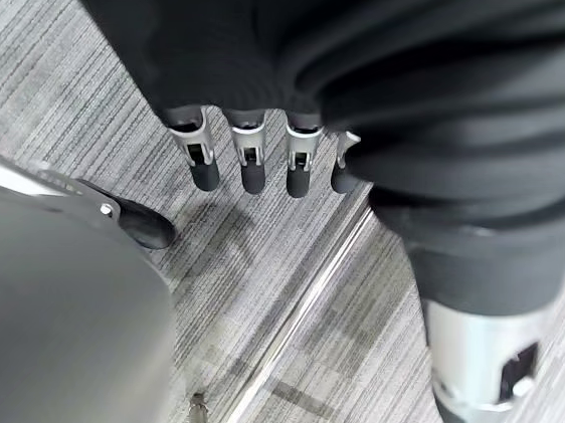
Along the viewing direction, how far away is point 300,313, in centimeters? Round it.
53 centimeters.
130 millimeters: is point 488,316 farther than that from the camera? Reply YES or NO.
NO.
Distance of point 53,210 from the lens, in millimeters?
182 millimeters.
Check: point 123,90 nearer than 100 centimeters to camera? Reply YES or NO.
YES.
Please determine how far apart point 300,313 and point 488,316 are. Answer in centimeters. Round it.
49 centimeters.
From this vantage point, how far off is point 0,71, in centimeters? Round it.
53 centimeters.
